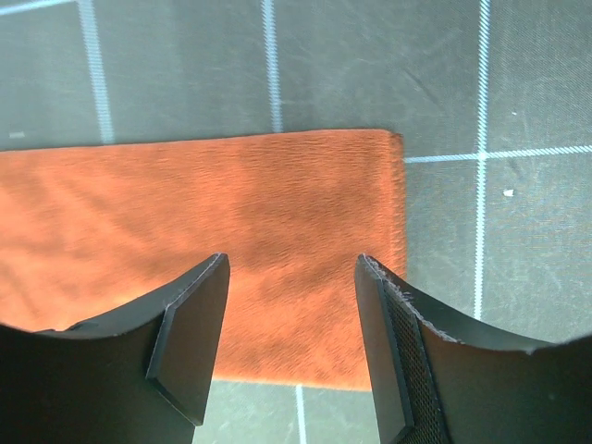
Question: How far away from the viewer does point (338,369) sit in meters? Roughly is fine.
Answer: 0.21 m.

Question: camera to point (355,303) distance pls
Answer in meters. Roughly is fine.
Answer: 0.19 m.

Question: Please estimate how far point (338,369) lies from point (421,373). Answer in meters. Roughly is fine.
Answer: 0.14 m.

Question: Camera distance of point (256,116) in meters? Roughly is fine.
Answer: 0.20 m.

